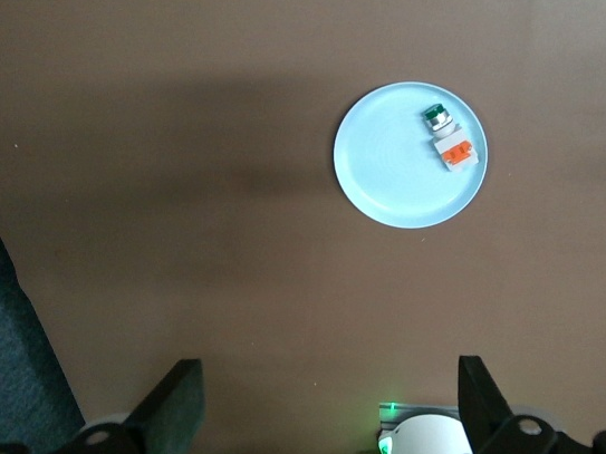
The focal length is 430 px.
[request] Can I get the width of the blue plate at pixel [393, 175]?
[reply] About 18 centimeters.
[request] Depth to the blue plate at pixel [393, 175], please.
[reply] Maybe 54 centimeters.
